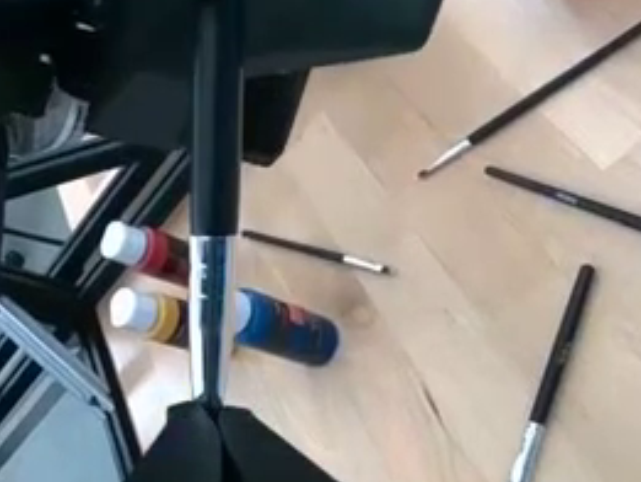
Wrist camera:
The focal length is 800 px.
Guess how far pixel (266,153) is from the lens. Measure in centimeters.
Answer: 22
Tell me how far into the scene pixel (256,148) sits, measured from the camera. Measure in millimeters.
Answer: 215
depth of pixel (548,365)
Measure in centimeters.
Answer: 43
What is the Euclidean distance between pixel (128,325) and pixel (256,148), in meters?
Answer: 0.33
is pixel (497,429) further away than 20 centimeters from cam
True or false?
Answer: True.
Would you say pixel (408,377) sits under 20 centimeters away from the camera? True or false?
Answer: False.
